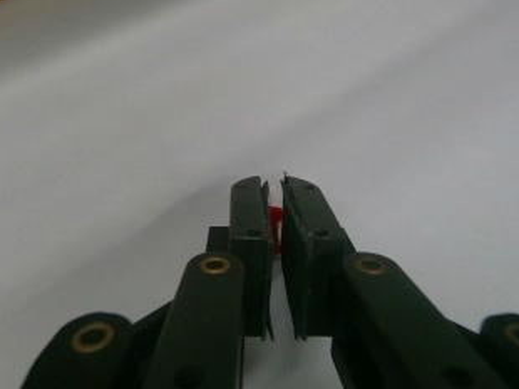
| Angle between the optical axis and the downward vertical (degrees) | 28 |
